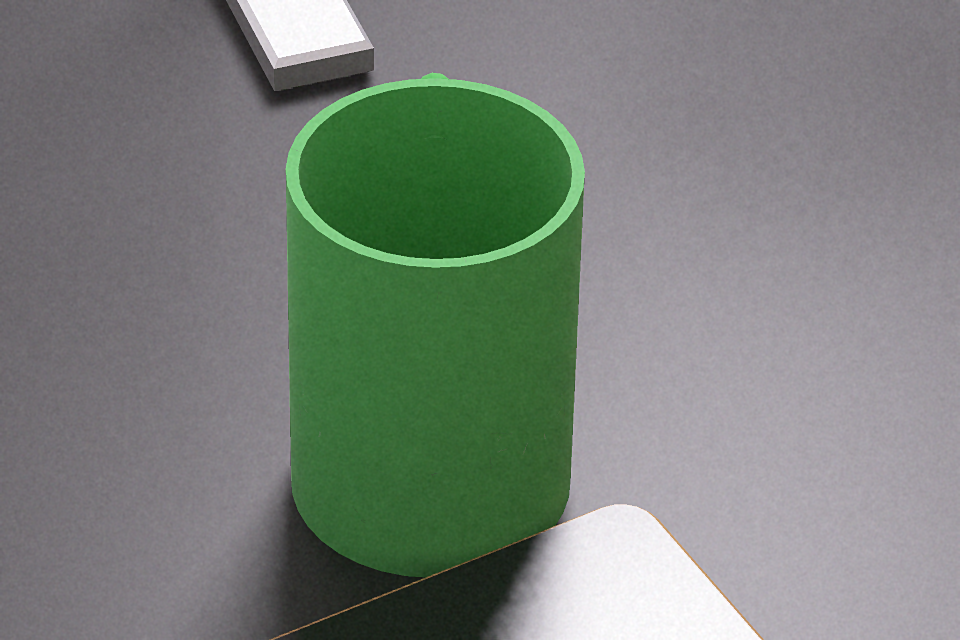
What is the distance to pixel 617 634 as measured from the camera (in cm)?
98.0

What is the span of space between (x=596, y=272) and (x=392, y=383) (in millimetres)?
143

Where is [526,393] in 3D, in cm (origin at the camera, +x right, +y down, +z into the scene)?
(1.1, 1.8, 97.6)

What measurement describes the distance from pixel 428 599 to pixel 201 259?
15.1 cm

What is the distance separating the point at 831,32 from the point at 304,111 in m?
0.158

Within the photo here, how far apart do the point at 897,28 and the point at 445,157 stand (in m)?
0.223

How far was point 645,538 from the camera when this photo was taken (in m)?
1.006

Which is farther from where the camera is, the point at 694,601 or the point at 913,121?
the point at 913,121

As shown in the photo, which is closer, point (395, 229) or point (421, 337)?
point (421, 337)

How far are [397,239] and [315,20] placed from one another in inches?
6.07

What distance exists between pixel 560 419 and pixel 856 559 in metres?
0.084

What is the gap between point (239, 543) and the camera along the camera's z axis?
101.3 cm

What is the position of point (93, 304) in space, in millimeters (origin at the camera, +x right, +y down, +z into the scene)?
(-104, -4, 1081)

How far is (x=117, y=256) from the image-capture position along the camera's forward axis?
109.6 cm

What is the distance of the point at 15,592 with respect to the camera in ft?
3.278

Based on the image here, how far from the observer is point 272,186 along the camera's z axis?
112.0cm

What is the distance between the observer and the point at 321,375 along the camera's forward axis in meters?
0.977

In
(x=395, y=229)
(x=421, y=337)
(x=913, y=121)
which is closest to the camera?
(x=421, y=337)

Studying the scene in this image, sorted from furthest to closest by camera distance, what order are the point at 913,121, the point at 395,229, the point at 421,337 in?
the point at 913,121
the point at 395,229
the point at 421,337

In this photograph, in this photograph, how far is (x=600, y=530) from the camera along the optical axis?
1.008 m

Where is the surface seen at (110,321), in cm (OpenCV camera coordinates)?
(-9.9, 0.0, 107.6)

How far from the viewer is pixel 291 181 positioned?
0.961 metres

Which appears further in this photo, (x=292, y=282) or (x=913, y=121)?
(x=913, y=121)
